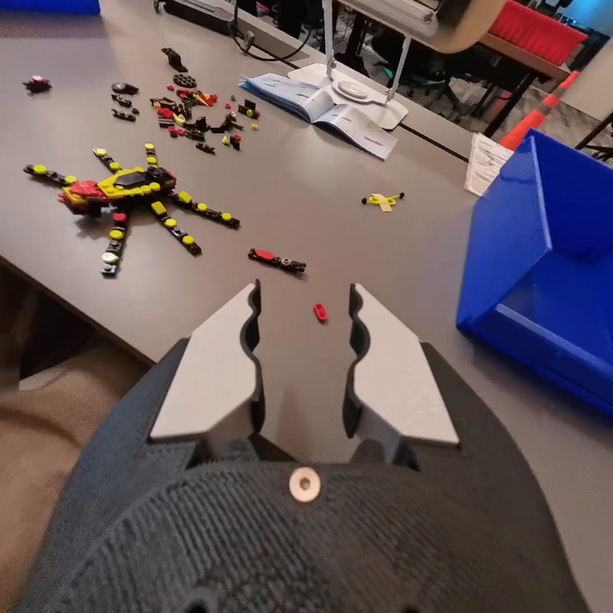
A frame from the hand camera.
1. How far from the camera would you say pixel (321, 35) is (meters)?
approximately 1.768 m
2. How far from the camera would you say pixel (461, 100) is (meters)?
approximately 3.359 m
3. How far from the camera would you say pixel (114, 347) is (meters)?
approximately 0.202 m
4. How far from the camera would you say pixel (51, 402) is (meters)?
approximately 0.181 m
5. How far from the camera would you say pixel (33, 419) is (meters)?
approximately 0.173 m
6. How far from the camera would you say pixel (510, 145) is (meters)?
approximately 2.435 m
